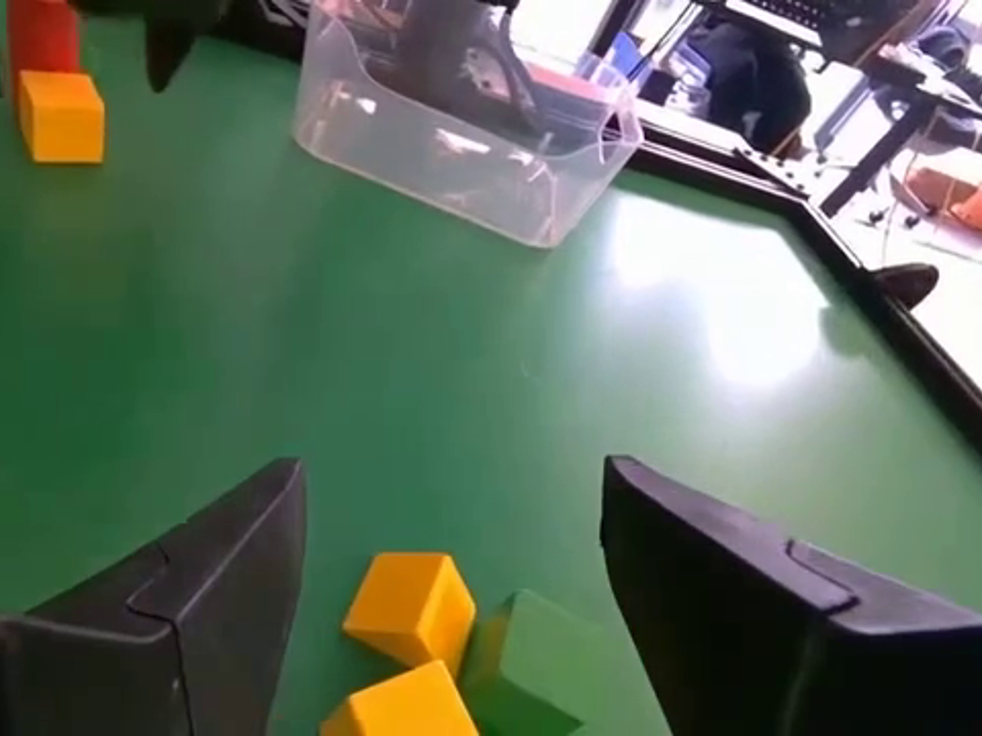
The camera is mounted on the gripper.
What gripper opening do I need for the yellow block seen at (412, 612)?
Answer: ~3.7 centimeters
Nearer to camera: the yellow cube seen at (412, 706), or the yellow block seen at (412, 612)?
Answer: the yellow cube
What's the 3D distance the yellow block seen at (412, 612) to the yellow cube seen at (412, 706)?
Answer: ~3.3 centimeters
depth from camera for the green block seen at (534, 675)
Answer: ~18.2 centimeters
